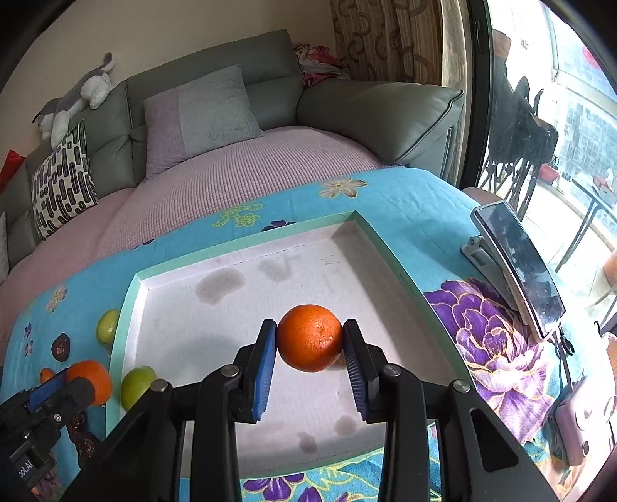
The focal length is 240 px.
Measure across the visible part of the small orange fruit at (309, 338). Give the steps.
Real size ≈ 3.3 cm
Endpoints: (309, 304), (309, 372)
Size in the image = 372 - 304 = 68 px
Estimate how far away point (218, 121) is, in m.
0.596
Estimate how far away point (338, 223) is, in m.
0.277
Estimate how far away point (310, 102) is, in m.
0.727
